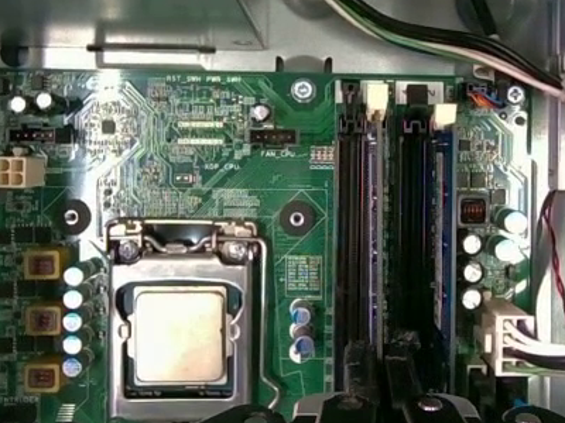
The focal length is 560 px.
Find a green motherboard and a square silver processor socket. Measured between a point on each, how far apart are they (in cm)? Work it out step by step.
Green motherboard: pixel (21, 167), depth ≈ 17.7 cm
Square silver processor socket: pixel (178, 322), depth ≈ 18.1 cm
Offset in the image plane ≈ 7.0 cm
Depth offset = 18.1 - 17.7 = 0.4 cm
Total distance = √(offset in the image plane² + depth offset²) = √(7.0² + 0.4²) = 7.0 cm
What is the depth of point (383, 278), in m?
0.173
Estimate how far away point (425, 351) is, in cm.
17.0
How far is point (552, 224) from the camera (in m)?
0.203
